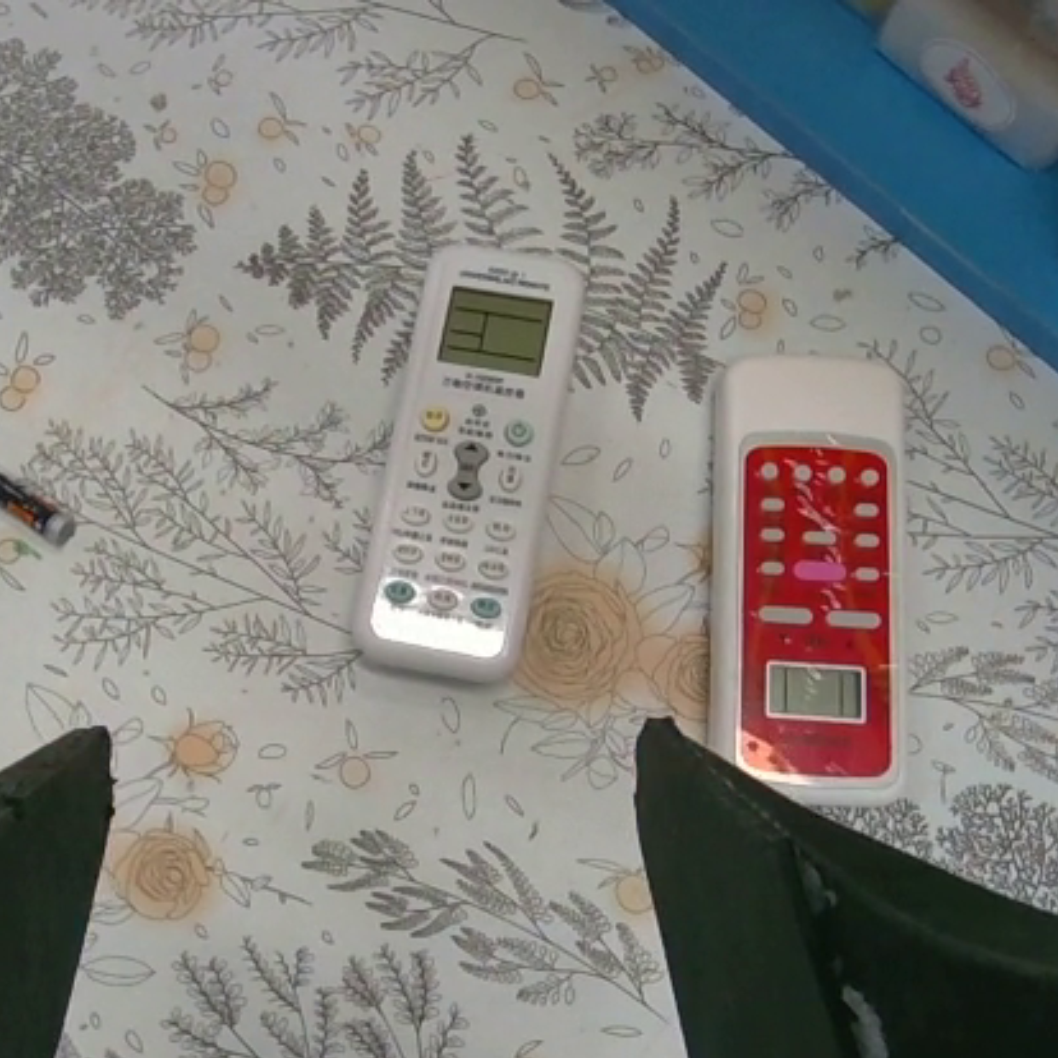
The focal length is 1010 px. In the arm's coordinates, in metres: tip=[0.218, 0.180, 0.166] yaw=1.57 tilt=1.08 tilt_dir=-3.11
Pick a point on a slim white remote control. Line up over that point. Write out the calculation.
Slim white remote control: at (440, 612)
Going straight down, the gripper lands at: (416, 792)
Gap right in the image ~ 0.008 m
Gap up in the image ~ 0.050 m
Image right, in the arm's axes = (cos(yaw), sin(yaw)) = (cos(1.57), sin(1.57)) = (0.001, 1.000)
Image up, in the arm's axes = (-sin(yaw), cos(yaw)) = (-1.000, 0.001)
Move = gap right * image right + gap up * image up = 0.008 * (0.001, 1.000) + 0.050 * (-1.000, 0.001) = (-0.050, 0.008) m
New position = tip + move = (0.218, 0.180) + (-0.050, 0.008) = (0.168, 0.188) m
Length of the move = sqrt((-0.050)**2 + 0.008**2) = 0.051 m
Lined up before the move (within 0.02 m)? 0.051 >= 0.02, so no
